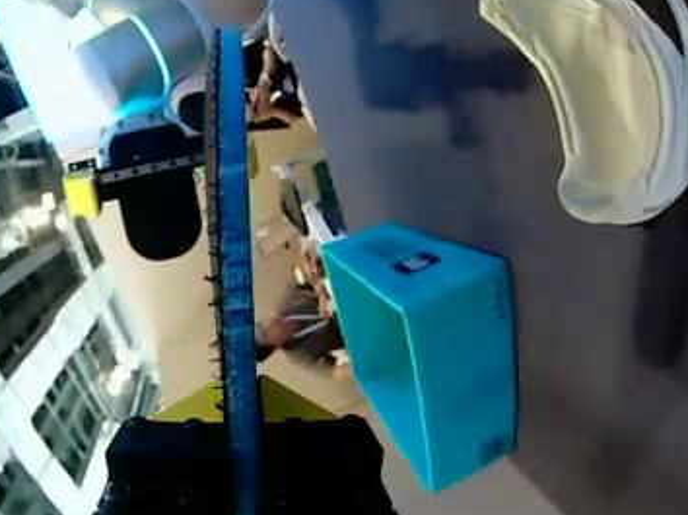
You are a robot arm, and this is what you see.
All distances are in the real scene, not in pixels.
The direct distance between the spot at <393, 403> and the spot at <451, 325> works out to thirty-five centimetres.
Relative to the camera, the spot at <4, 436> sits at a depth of two hundred eighty-three centimetres.
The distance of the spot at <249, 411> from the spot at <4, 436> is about four hundred sixty-nine centimetres.
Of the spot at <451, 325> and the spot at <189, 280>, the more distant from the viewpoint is the spot at <189, 280>.
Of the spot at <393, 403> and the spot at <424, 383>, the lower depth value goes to the spot at <424, 383>.
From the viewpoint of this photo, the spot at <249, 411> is eight centimetres away.
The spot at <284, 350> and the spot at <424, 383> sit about one hundred eighty centimetres from each other.
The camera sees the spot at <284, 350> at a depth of two hundred sixteen centimetres.
